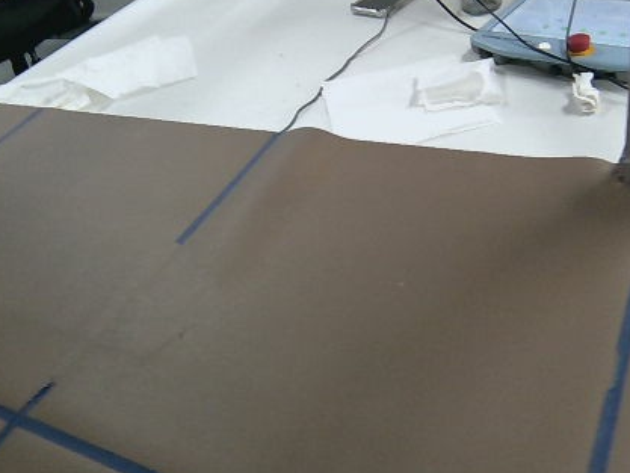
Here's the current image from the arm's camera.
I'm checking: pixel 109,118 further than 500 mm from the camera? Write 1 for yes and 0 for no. 1
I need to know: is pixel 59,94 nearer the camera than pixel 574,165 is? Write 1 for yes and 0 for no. 0
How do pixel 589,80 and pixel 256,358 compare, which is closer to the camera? pixel 256,358
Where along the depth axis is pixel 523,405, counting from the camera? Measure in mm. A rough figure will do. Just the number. 444
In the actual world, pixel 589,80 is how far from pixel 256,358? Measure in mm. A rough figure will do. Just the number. 625
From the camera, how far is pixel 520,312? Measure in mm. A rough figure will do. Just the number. 505
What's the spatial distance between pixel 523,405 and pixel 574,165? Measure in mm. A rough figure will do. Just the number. 271
